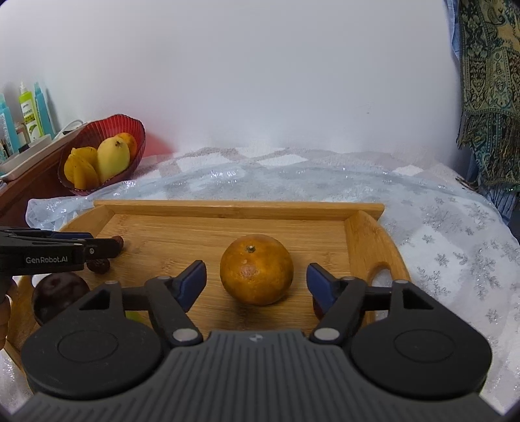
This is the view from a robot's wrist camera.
Operator: In the camera's view, should the gripper head right or left to get from the orange at (x=257, y=270) to the dark round fruit at (x=100, y=266)?
Robot: Left.
Operator: To avoid crossing, the arm entering from the image's left edge should take which object, the dark round fruit at (x=100, y=266) or the orange at (x=257, y=270)?
Robot: The dark round fruit.
Operator: To protect a centred gripper from the tray at (x=165, y=235), on which side should a bumper pad go, right or left?
Robot: Left.
Operator: If the camera had to face away from the tray at (x=165, y=235), which way would it rotate, right or left?
Robot: Right.
